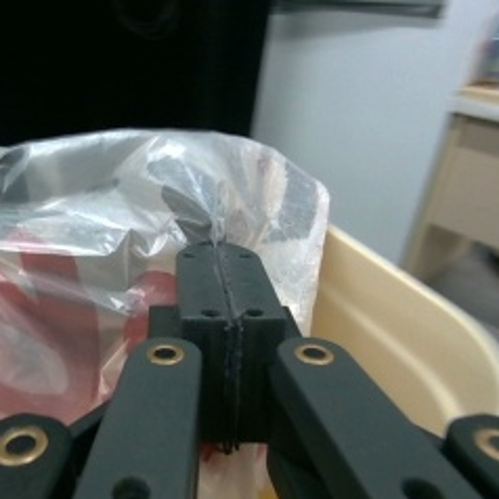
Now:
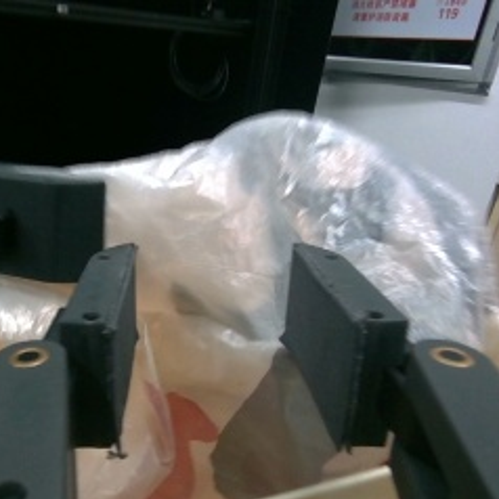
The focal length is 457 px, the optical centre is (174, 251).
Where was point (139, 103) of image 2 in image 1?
[83, 46]
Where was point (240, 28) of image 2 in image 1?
out of view
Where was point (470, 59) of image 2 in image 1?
out of view
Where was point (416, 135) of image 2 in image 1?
[372, 64]
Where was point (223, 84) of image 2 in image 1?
[172, 20]
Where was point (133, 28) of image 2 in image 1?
out of view
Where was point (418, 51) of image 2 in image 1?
out of view
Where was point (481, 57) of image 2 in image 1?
out of view
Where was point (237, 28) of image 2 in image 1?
out of view
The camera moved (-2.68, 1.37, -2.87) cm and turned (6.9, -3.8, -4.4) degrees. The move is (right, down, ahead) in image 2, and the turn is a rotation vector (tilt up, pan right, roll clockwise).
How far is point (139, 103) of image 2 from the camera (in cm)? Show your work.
In image 1: (83, 46)
Lens distortion: small
With the camera's turn undone = (83, 46) rotated by (-6.9, 3.8, 4.4) degrees = (131, 106)
Shift in x = 131 - 139 = -8 px, too small to triangulate
Depth: about 150.8 cm
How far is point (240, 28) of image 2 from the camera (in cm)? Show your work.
In image 1: out of view, so can't triangulate
Depth: about 150.6 cm
